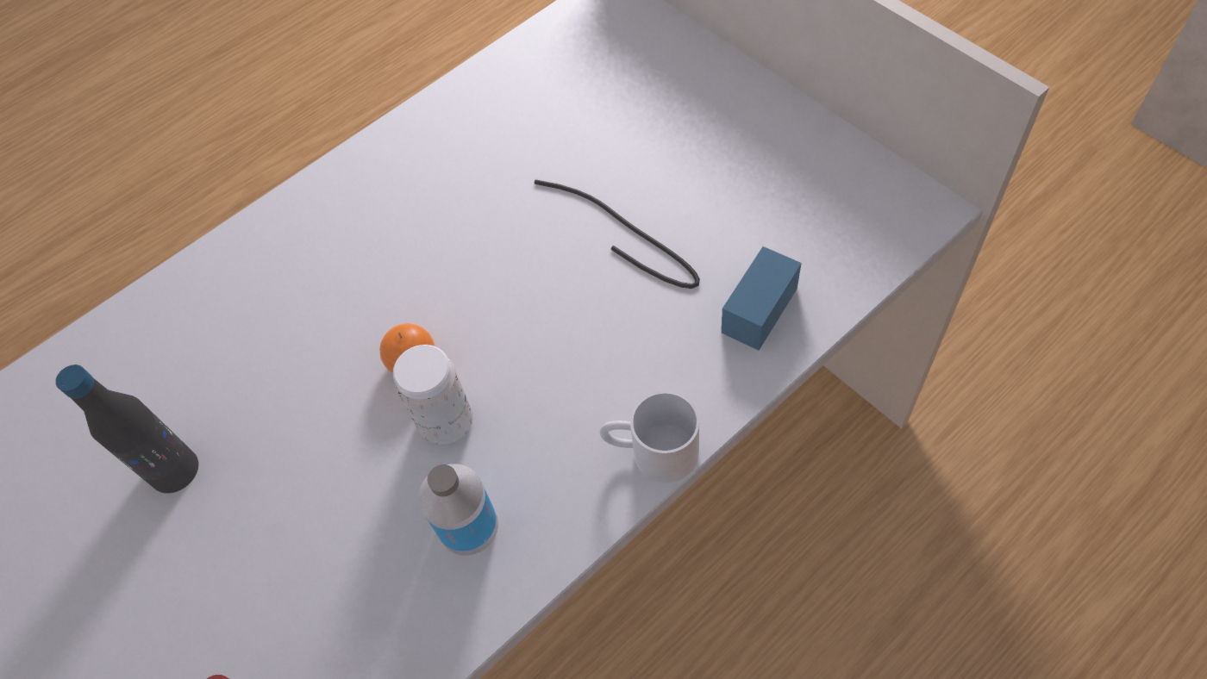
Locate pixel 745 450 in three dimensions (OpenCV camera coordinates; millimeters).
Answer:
(263, 206, 1827)

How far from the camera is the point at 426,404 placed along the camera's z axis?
1078 millimetres

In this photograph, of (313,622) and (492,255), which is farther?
(492,255)

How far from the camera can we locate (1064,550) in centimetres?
168.6

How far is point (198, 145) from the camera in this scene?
2.340 metres

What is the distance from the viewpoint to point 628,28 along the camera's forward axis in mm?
1517

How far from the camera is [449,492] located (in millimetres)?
997

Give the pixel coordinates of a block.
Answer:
(760, 297)

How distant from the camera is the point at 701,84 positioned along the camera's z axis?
4.737 ft

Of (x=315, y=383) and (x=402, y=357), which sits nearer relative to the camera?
(x=402, y=357)

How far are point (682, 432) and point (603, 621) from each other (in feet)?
2.152

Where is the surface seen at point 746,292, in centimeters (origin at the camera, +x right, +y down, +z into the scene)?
(17.2, -5.7, 118.4)

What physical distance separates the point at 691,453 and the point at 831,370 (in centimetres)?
88.0

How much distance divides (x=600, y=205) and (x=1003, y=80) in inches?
20.46

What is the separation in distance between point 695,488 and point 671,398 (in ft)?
2.393

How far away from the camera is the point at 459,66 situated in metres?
1.502

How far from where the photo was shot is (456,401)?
1112 millimetres

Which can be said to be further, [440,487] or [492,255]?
[492,255]
